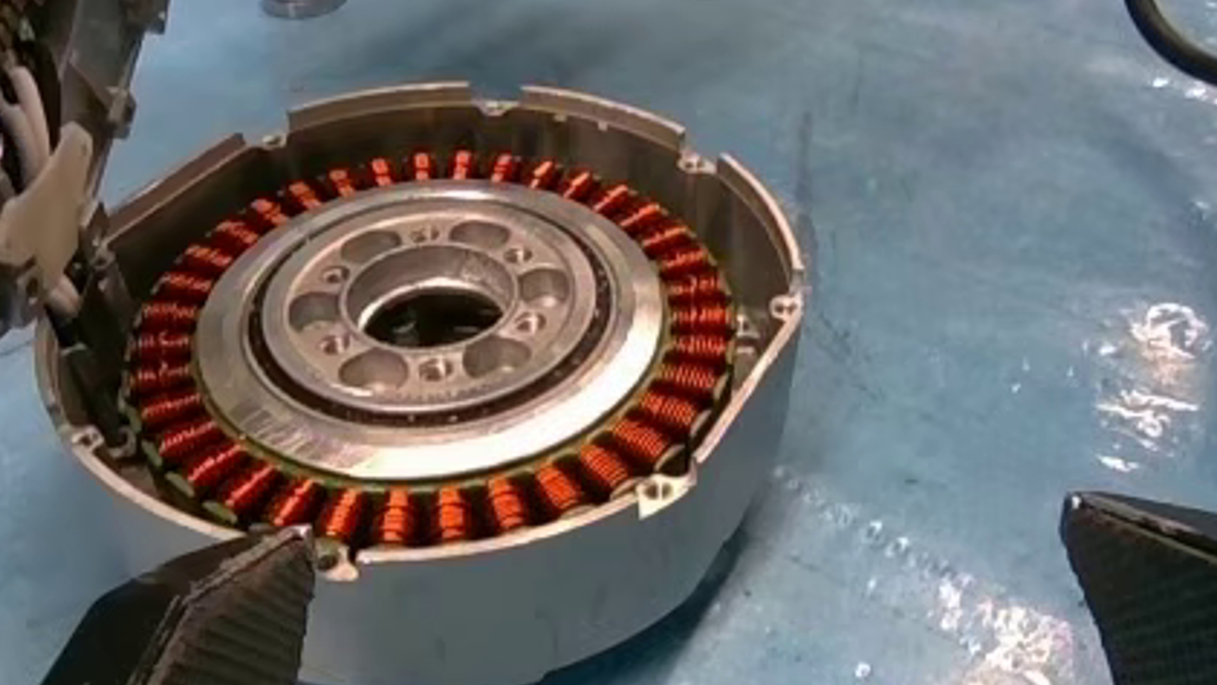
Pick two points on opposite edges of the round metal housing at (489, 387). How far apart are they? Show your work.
Actual size ≈ 9.1 cm
Opposite edges: (41, 387), (787, 387)
Size in pixels = 787 - 41 = 746 px
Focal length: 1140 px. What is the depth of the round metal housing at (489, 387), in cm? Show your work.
Distance = focal length * actual size / size in pixels = 1140 * 9.1 / 746 = 13.9 cm
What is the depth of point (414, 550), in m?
0.115
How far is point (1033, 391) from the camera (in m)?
0.190
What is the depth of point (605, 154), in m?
0.181
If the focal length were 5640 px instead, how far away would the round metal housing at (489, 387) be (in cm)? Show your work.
Distance = focal length * actual size / size in pixels = 5640 * 9.1 / 746 = 68.8 cm
